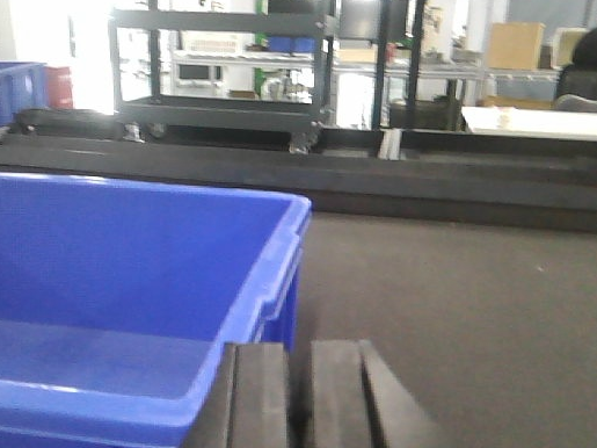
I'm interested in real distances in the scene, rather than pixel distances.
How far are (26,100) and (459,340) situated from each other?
1614mm

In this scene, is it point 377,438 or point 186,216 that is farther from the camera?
point 186,216

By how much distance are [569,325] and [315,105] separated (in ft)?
4.297

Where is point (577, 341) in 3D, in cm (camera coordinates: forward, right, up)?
(65.9, 31.7, -13.4)

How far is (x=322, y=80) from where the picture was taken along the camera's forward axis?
1.862 m

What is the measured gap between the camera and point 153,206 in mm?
580

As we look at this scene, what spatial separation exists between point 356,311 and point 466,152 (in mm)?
1334

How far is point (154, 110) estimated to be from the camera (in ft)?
6.128

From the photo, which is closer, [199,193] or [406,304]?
[199,193]

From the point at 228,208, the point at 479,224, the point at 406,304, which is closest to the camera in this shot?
the point at 228,208

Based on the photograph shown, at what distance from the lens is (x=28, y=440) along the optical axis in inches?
10.43

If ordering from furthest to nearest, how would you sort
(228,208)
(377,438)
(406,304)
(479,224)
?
(479,224), (406,304), (228,208), (377,438)

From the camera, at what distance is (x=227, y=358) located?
0.107m

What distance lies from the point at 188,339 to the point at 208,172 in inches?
22.52

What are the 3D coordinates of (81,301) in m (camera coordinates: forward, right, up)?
(0.620, -0.236, -0.084)

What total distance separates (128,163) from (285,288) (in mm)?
856

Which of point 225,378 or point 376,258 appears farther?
point 376,258

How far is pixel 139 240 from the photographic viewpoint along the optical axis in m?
0.592

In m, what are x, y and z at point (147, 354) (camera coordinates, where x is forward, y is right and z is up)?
(0.580, -0.153, -0.133)

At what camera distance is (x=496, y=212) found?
3.481 ft

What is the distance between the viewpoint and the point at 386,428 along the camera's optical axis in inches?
3.38

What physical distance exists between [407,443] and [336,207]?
3.384 feet

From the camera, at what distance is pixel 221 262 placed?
583 millimetres
